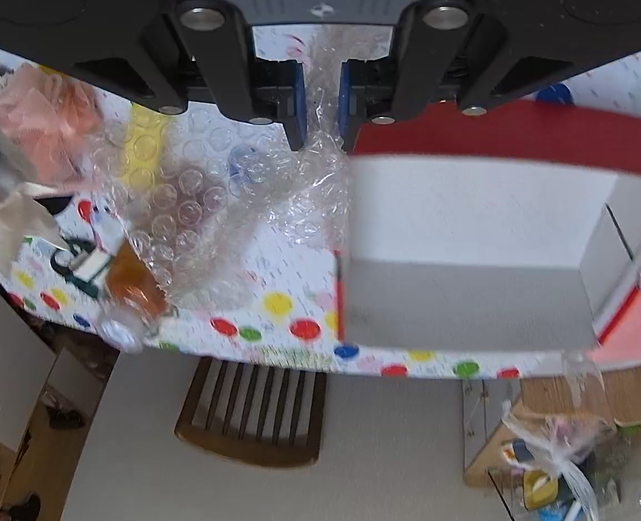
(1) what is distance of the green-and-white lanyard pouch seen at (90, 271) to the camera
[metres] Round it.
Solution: roughly 0.50 m
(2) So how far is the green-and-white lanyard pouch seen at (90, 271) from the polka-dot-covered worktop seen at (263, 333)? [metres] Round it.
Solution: roughly 0.27 m
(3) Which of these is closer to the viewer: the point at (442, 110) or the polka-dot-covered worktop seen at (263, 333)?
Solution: the point at (442, 110)
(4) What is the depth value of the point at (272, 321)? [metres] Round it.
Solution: roughly 0.58 m
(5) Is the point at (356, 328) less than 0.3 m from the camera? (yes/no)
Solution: no
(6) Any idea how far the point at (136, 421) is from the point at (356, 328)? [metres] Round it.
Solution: roughly 1.23 m
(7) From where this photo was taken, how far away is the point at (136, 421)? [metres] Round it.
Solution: roughly 1.29 m
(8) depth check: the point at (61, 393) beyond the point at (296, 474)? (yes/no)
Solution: yes
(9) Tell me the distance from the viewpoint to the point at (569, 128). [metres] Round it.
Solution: roughly 0.25 m
